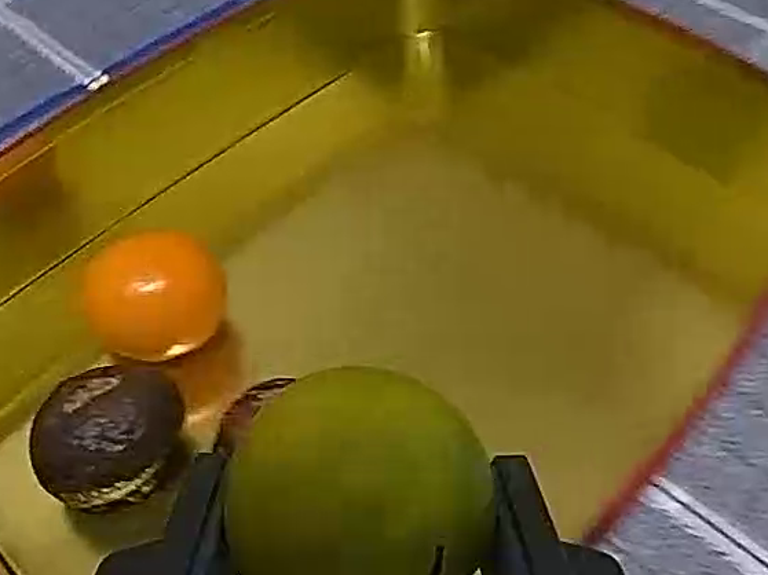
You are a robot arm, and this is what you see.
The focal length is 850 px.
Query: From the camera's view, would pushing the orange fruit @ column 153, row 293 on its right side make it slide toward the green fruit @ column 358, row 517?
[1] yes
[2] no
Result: 2
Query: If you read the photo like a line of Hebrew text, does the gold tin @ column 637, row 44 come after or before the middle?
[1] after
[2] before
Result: 2
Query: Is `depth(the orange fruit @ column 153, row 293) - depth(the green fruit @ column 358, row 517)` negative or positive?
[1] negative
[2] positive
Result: 2
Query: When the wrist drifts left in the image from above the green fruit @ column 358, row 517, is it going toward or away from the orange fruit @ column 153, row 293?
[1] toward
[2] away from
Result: 1
